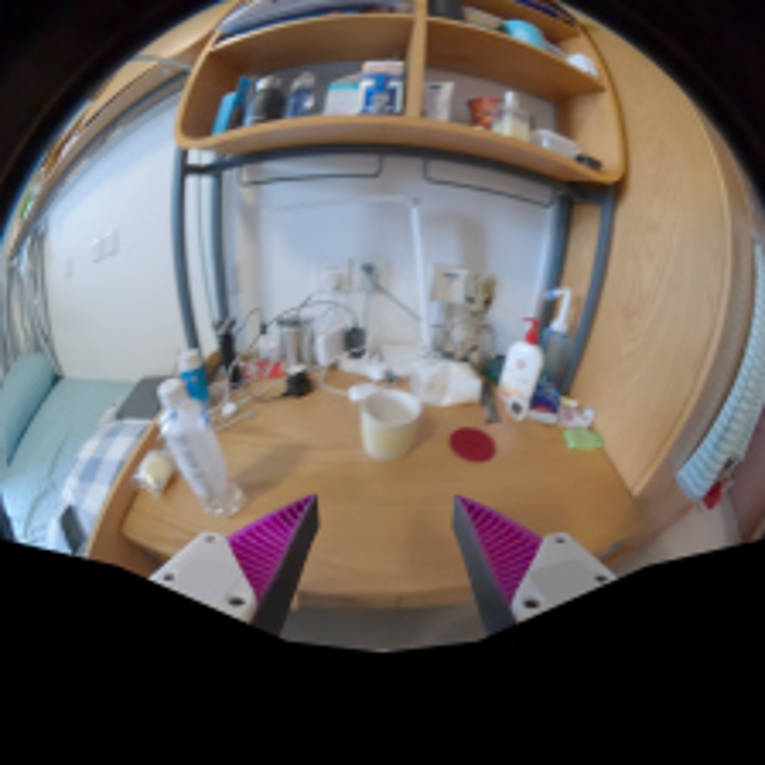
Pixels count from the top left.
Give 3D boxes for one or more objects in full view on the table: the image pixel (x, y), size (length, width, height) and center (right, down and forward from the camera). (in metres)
- white cup: [391, 418], [0.091, 0.087, 0.081], [0.013, 0.071, 0.476] m

